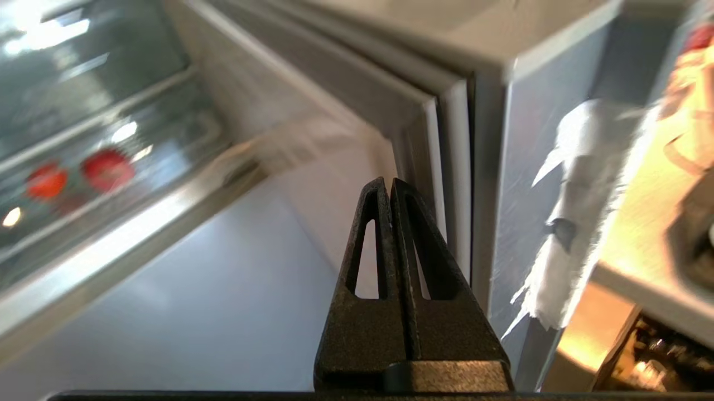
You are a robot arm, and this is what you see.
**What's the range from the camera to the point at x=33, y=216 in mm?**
Approximately 601 millimetres.

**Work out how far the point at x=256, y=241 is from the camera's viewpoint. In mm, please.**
About 763 millimetres.

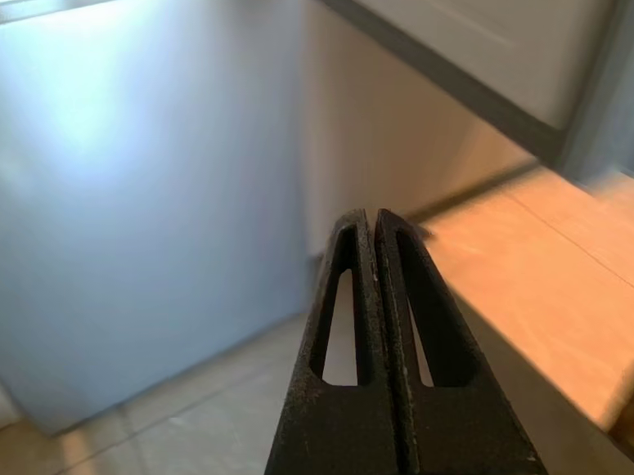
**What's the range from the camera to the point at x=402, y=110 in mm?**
Approximately 1129 millimetres.

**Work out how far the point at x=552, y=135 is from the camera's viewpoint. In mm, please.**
About 356 millimetres.

